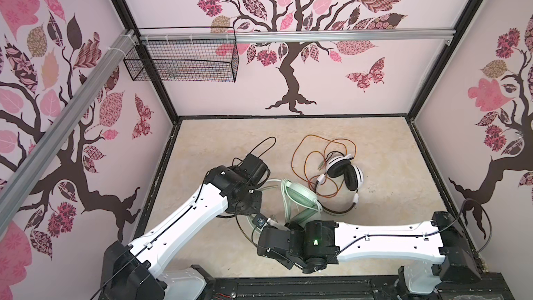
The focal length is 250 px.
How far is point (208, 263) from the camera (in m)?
0.82
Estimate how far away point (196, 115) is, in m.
1.27
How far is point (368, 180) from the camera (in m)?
1.01
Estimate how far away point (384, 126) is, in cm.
121.1
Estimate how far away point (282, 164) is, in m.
1.07
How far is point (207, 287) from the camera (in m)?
0.66
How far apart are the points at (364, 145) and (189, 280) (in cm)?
85.6
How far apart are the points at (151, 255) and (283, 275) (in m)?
0.51
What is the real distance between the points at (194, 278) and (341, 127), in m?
0.86
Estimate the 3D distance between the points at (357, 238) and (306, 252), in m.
0.10
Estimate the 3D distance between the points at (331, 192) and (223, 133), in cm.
55.6
